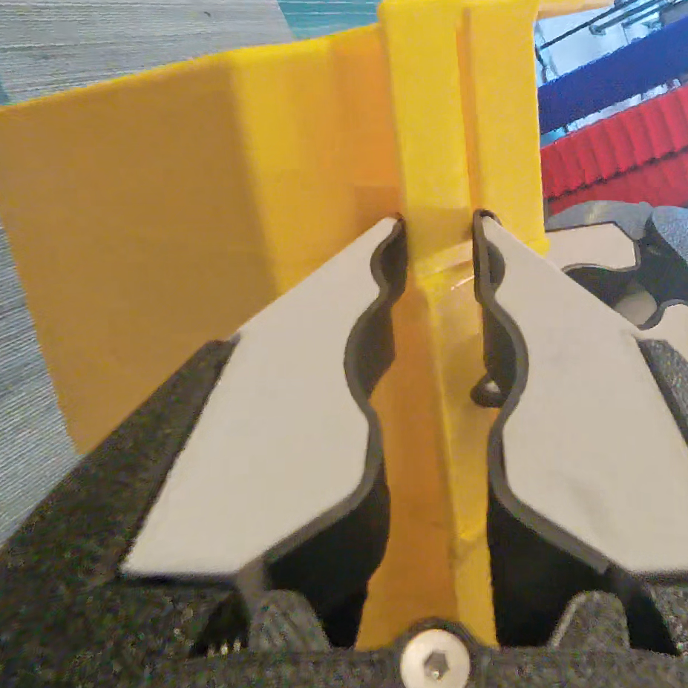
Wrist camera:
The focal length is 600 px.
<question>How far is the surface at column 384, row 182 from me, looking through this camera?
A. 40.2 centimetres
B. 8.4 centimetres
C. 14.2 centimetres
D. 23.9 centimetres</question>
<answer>C</answer>
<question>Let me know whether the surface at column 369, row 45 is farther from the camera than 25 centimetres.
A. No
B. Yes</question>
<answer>A</answer>
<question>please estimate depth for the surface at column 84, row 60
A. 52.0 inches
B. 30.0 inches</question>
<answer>A</answer>
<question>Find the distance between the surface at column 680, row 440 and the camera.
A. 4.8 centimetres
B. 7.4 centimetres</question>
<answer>B</answer>
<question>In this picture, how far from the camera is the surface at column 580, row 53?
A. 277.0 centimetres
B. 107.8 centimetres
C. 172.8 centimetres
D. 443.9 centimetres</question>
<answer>D</answer>
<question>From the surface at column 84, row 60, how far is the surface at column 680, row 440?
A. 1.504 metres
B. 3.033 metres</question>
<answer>A</answer>
